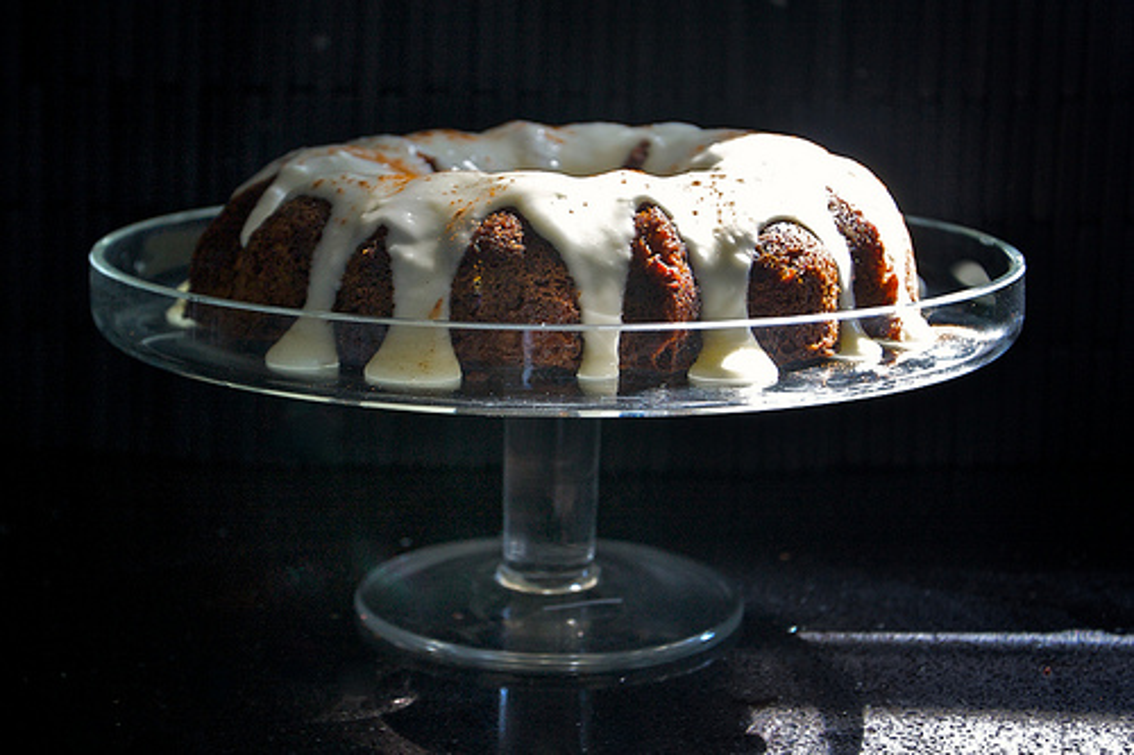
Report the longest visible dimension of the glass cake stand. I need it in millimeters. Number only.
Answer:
308
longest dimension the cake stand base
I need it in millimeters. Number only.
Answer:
132
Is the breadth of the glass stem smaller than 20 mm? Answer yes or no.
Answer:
No.
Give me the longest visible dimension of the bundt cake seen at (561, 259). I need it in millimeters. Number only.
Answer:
222
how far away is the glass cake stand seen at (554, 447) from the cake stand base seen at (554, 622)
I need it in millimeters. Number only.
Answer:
62
